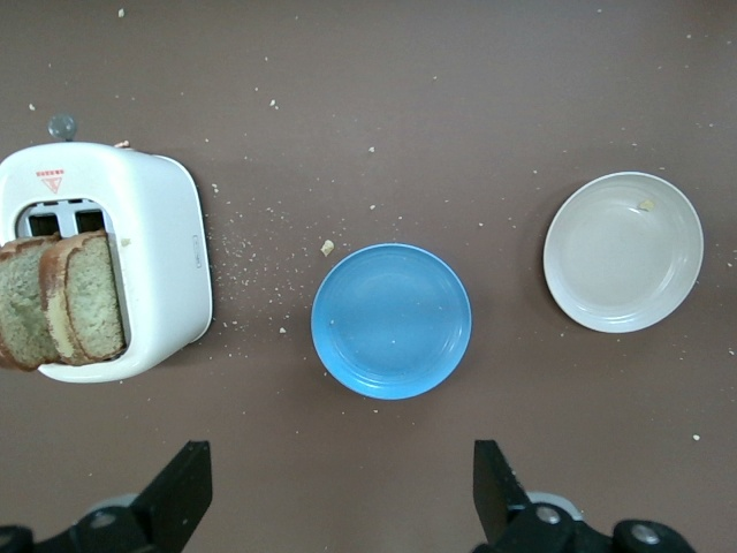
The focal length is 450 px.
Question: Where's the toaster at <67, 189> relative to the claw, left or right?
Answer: left

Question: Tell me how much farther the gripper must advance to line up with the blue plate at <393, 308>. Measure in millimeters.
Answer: 403 millimeters

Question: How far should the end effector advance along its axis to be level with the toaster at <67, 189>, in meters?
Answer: 0.238 meters

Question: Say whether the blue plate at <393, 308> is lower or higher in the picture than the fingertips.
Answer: higher

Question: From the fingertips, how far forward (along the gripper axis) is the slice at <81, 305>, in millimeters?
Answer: 206 millimeters

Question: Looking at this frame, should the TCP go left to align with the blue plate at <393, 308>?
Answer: nope

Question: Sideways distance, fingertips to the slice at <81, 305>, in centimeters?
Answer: left: 23.2 centimeters

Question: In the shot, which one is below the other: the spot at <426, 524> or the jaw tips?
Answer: the spot at <426, 524>

